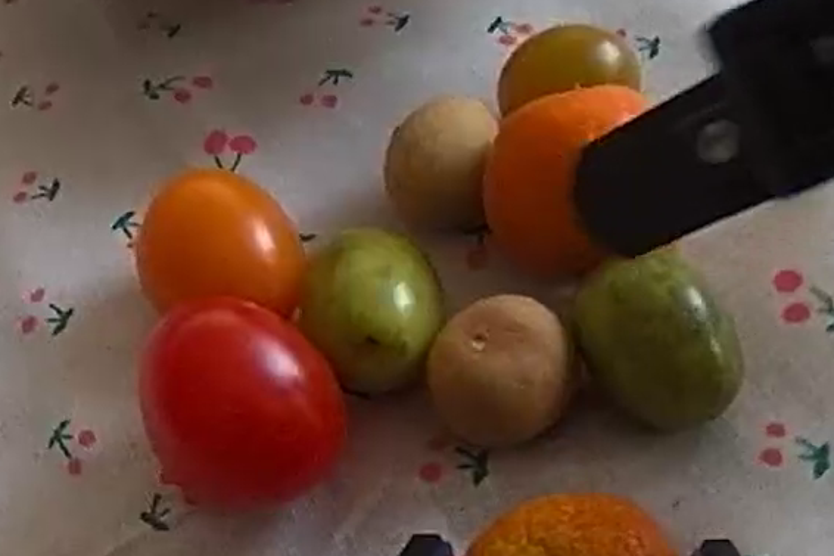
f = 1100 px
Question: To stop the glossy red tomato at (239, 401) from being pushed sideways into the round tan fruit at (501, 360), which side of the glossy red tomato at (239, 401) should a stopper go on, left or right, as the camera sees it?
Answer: right

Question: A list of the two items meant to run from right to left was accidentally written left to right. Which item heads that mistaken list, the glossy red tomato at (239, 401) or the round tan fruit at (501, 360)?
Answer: the glossy red tomato

